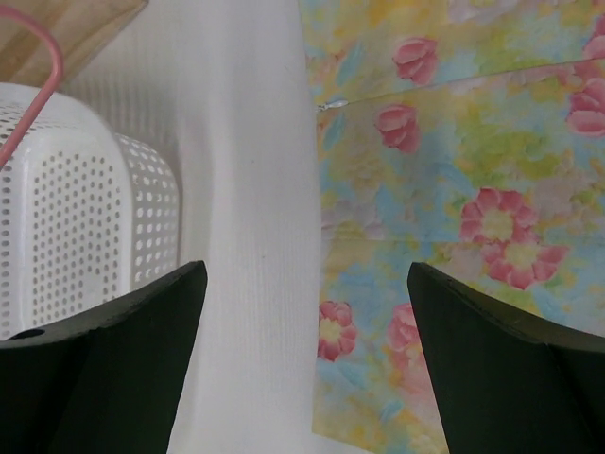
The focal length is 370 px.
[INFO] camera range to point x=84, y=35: 30.8 cm
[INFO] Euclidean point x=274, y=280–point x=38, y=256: 25.9 cm
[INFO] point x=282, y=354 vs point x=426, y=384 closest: point x=426, y=384
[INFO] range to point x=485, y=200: 23.1 cm
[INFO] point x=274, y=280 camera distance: 30.0 cm
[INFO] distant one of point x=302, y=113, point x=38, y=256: point x=38, y=256
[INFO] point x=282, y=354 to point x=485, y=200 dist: 19.2 cm
